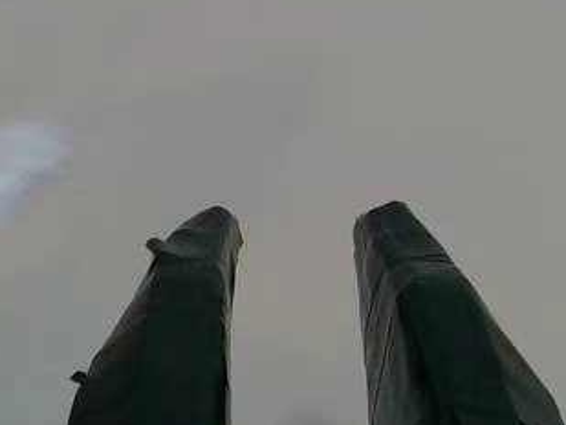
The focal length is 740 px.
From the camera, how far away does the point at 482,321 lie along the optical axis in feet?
0.256

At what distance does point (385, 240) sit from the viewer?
94 millimetres

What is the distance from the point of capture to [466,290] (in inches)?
3.22

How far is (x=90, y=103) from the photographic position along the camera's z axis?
1.014 feet

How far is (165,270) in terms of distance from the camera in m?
0.082

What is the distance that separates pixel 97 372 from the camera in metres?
0.074

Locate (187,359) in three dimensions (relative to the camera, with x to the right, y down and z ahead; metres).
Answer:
(-0.009, 0.014, 0.071)

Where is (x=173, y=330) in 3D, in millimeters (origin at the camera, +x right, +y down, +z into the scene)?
(-11, 12, 74)

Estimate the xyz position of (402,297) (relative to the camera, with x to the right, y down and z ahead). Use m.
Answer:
(0.012, 0.009, 0.081)

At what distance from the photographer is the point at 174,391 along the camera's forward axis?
0.068 meters

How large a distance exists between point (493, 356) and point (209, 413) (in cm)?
2.8

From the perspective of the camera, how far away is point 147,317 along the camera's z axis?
0.075 m

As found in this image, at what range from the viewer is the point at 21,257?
26.3 centimetres
